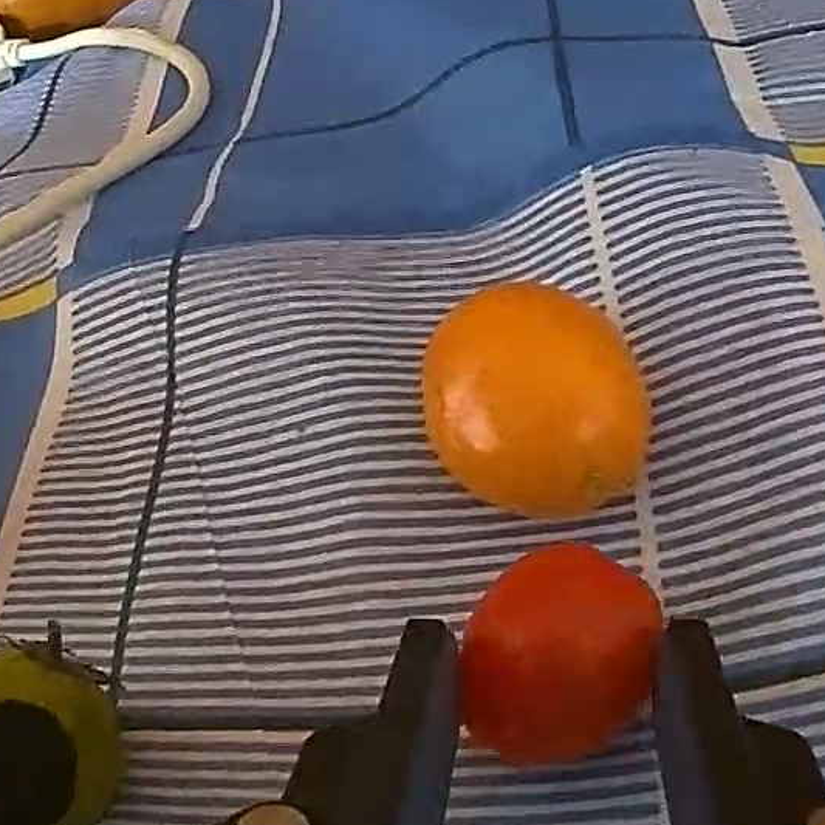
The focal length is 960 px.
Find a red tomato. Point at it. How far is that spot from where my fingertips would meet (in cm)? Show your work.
Where the fingertips would meet: pixel (557, 655), depth ≈ 12.9 cm
Red tomato: pixel (561, 643), depth ≈ 11.5 cm
Forward = object depth − fingertip depth = 11.5 − 12.9 = -1.4 cm
Right of the fingertips ≈ 0.0 cm
Down from the fingertips ≈ -0.6 cm
Straight-line distance = √(forward² + right² + down²) = √((-1.4)² + 0.0² + (-0.6)²) = 1.5 cm
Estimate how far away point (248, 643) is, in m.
0.15
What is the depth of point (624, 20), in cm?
22.8
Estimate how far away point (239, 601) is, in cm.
15.4
